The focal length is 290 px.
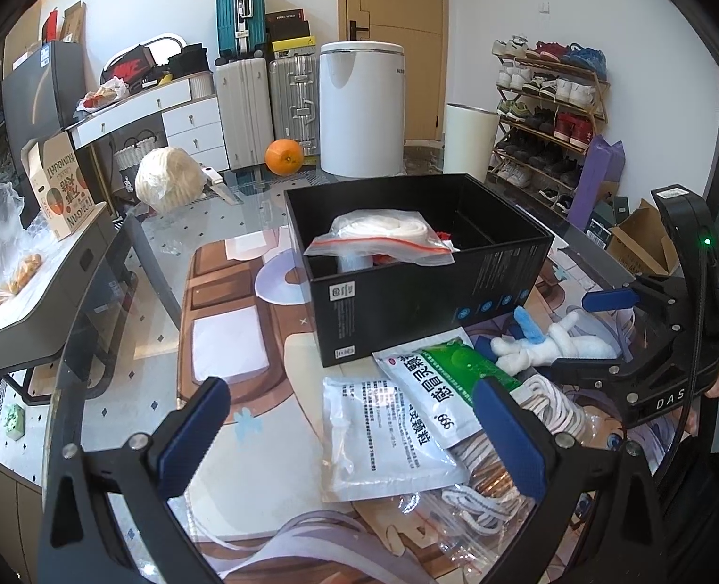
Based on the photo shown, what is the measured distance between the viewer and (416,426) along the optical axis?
0.456ft

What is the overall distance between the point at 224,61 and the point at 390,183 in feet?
5.45

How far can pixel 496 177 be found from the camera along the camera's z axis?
479 mm

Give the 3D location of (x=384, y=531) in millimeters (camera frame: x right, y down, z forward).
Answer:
(14, 121, 109)

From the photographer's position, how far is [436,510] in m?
0.12

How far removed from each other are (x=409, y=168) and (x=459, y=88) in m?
2.15

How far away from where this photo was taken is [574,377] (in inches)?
5.59

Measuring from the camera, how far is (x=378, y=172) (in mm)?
441

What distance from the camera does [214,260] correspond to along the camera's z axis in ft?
0.89

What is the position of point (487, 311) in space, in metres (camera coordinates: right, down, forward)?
(0.099, 0.015, 0.208)

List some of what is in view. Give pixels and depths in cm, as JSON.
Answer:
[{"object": "red seal strip", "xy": [383, 238], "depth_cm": 15.3}, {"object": "orange", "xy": [285, 156], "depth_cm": 41.1}, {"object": "black rectangular cardboard box", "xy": [401, 307], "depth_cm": 16.8}, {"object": "green-and-white sachet", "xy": [444, 382], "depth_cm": 15.2}]

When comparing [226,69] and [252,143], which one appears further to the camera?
[252,143]

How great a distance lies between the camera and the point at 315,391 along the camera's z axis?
171 mm

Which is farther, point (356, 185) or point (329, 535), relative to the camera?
point (356, 185)

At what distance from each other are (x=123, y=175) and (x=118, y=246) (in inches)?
66.51

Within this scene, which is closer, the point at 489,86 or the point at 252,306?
the point at 252,306

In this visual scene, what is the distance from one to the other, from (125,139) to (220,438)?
7.248ft

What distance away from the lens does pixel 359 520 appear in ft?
0.37
